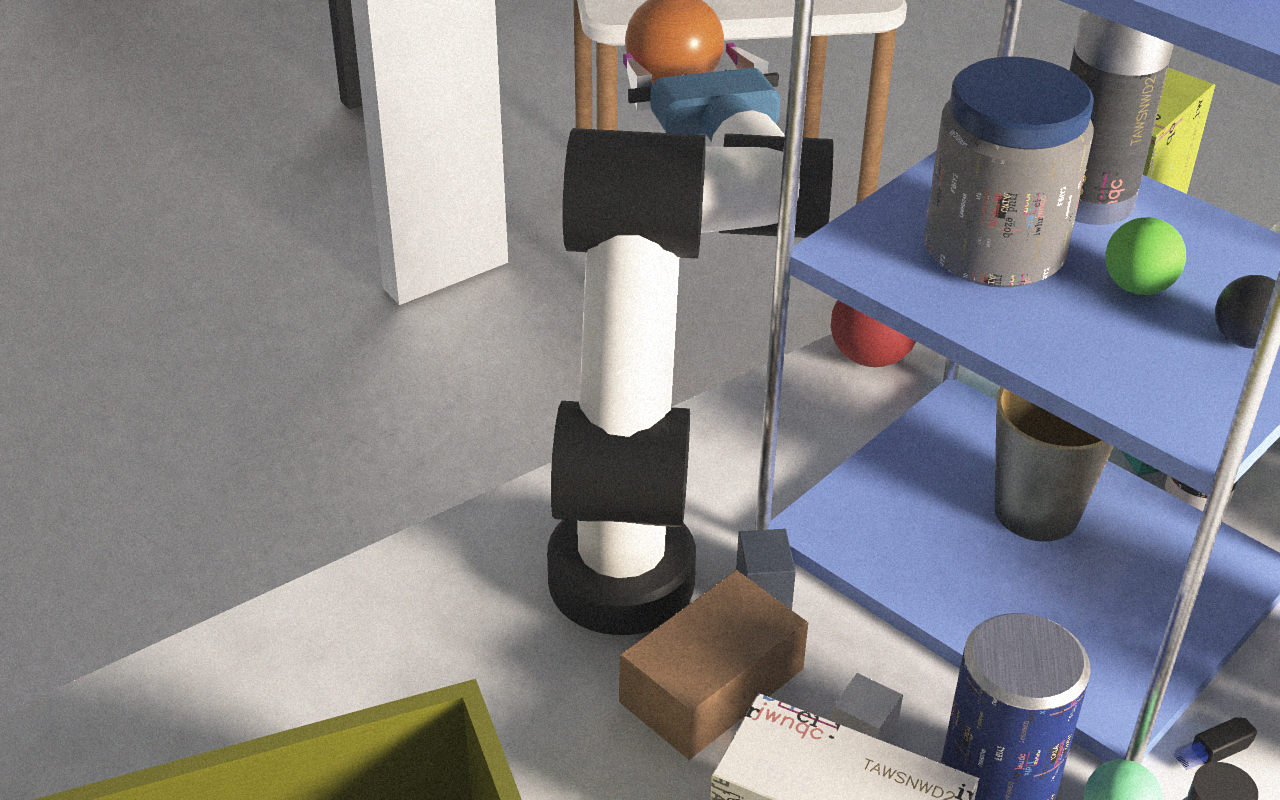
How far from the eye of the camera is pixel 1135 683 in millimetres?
1022

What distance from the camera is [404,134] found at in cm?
234.6

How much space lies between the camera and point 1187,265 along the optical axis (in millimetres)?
967

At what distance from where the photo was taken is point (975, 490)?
1148mm

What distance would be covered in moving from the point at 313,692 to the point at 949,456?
0.458m

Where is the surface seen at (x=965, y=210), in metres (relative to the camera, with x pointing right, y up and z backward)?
(0.177, 0.103, -0.921)

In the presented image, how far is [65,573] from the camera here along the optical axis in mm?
2104

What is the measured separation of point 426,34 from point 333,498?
2.073 ft

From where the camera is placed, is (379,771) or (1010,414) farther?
(1010,414)

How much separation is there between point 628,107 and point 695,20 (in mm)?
1571

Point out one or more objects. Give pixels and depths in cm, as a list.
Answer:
- block (768,562): 106.2 cm
- can (1016,706): 87.5 cm

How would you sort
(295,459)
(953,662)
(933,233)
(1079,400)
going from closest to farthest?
(1079,400)
(933,233)
(953,662)
(295,459)

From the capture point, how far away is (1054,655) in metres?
0.895

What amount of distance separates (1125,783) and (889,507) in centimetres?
26.6

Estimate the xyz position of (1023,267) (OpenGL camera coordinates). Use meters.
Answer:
(0.211, 0.073, -0.934)

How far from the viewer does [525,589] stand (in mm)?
1093

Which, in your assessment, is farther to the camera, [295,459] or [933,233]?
[295,459]

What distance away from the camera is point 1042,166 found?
891 millimetres
